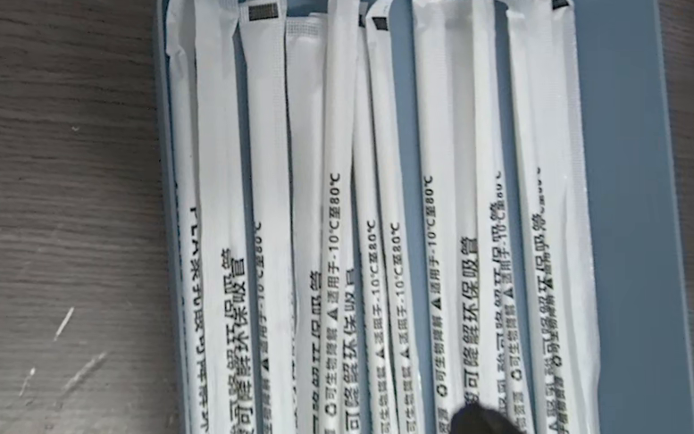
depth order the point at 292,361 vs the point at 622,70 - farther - The point at 622,70
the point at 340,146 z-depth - 8 inches
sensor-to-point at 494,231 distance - 10 inches
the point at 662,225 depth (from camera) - 10 inches
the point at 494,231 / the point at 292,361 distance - 4 inches
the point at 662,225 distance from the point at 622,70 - 2 inches
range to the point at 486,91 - 9 inches
